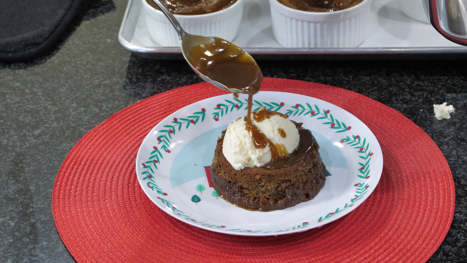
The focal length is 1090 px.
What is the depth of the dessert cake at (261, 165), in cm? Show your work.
Opposite edges: (210, 169), (326, 169)
Real size ≈ 8.3 cm
Apparent size = 326 − 210 = 116 px
Distance from the camera = focal length × real size / apparent size = 1090 × 8.3 / 116 = 78.0 cm
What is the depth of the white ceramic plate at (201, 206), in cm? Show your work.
Opposite edges: (135, 162), (382, 162)
Real size ≈ 18.0 cm
Apparent size = 382 − 135 = 247 px
Distance from the camera = focal length × real size / apparent size = 1090 × 18.0 / 247 = 79.4 cm
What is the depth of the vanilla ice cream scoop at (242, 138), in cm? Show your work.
Opposite edges: (225, 157), (294, 123)
Real size ≈ 5.5 cm
Apparent size = √((294 − 225)² + (157 − 123)²) = 77 px
Distance from the camera = focal length × real size / apparent size = 1090 × 5.5 / 77 = 77.9 cm
